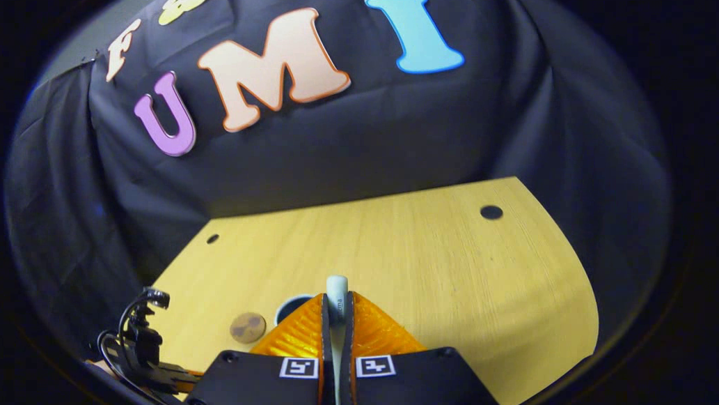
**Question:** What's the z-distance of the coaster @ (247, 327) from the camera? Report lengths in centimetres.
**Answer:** 33.0 centimetres.

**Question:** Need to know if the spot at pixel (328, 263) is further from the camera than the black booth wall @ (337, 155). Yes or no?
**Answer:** No.

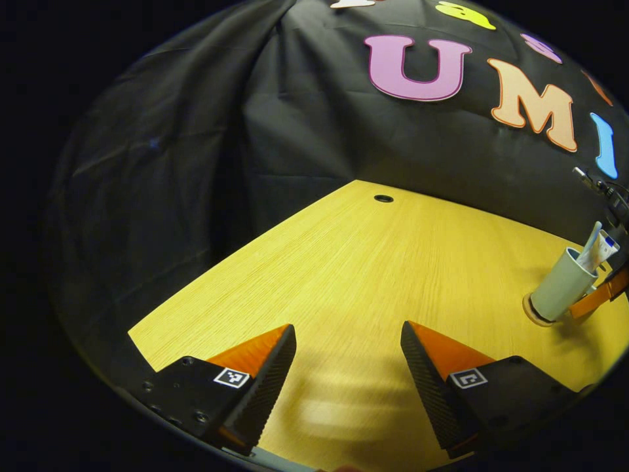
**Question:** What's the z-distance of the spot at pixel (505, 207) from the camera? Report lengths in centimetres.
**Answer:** 43.3 centimetres.

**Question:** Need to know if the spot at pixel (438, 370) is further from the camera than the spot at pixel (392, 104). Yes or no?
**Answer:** No.

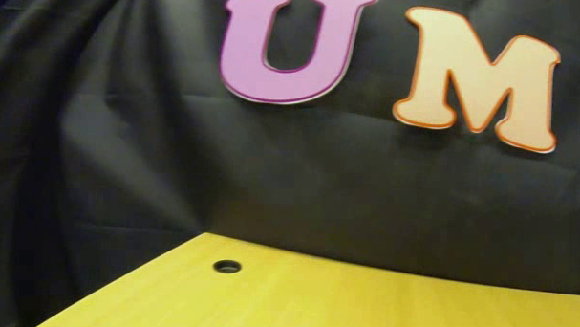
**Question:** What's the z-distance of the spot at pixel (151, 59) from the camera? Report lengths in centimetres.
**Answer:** 61.9 centimetres.

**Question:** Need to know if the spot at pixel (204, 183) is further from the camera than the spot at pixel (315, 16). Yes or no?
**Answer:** Yes.

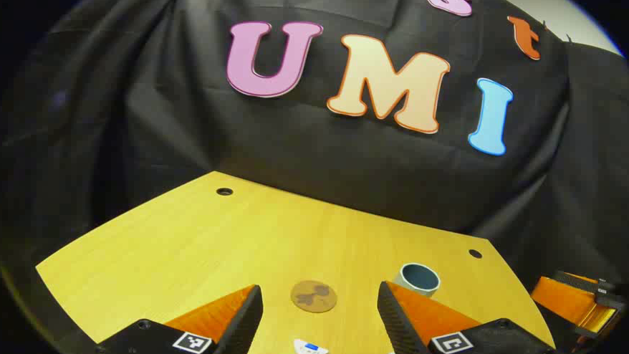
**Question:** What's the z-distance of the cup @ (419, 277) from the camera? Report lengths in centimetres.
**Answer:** 31.3 centimetres.

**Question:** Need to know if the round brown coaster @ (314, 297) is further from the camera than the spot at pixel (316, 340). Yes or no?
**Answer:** Yes.

